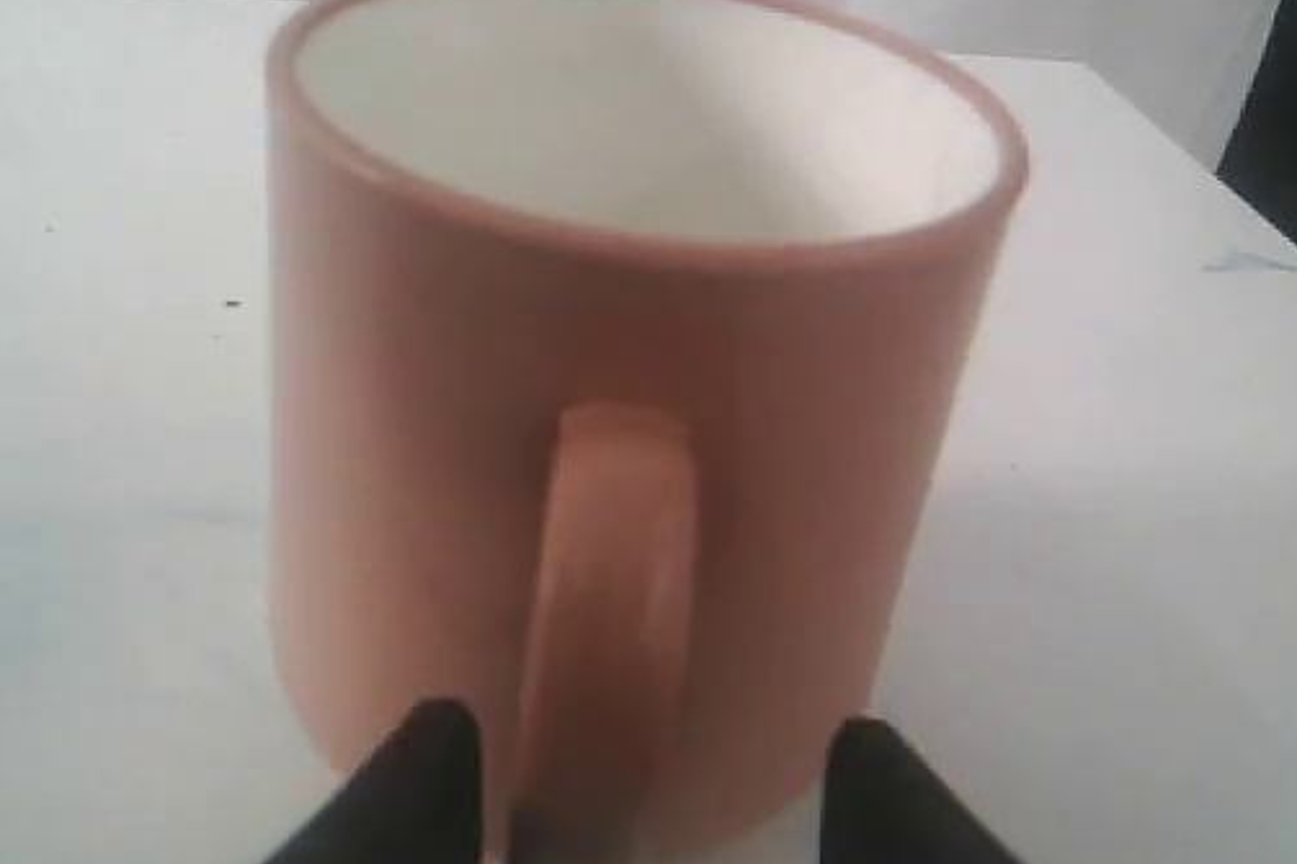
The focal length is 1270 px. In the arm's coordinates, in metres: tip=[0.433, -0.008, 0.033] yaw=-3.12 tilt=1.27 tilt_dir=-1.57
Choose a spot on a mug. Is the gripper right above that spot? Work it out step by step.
Mug: pixel (635, 243)
Where the gripper would land: (650, 806)
Error right in the image ≈ -0.005 m
Error up in the image ≈ 0.019 m
Image right, in the arm's axes = (cos(yaw), sin(yaw)) = (cos(-3.12), sin(-3.12)) = (-1.000, -0.022)
Image up, in the arm's axes = (-sin(yaw), cos(yaw)) = (0.022, -1.000)
Move = error right × image right + error up × image up = -0.005 × (-1.000, -0.022) + 0.019 × (0.022, -1.000) = (0.005, -0.019) m
Target = tip + move = (0.433, -0.008) + (0.005, -0.019) = (0.438, -0.027) m
Distance to move = √(0.005² + (-0.019)²) = 0.01965 m
Lined up (within 0.02 m)? 0.01965 < 0.02, so yes
